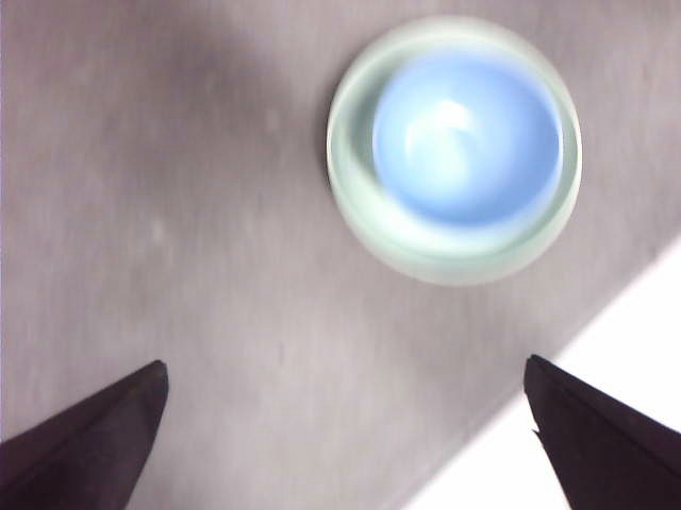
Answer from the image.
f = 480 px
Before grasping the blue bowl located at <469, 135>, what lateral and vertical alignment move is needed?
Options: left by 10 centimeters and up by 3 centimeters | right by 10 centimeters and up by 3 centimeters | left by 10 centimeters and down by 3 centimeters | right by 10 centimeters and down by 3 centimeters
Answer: right by 10 centimeters and up by 3 centimeters
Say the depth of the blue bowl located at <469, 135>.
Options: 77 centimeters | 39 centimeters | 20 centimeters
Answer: 39 centimeters
